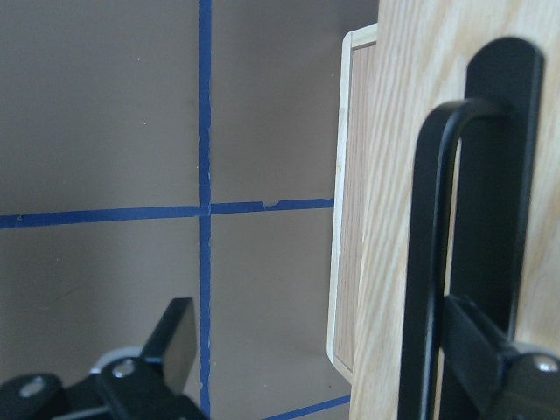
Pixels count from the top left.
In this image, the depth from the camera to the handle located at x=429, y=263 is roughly 13.5 centimetres.
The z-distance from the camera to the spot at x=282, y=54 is 35.7 centimetres.
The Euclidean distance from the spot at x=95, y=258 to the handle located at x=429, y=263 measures 28.1 centimetres.
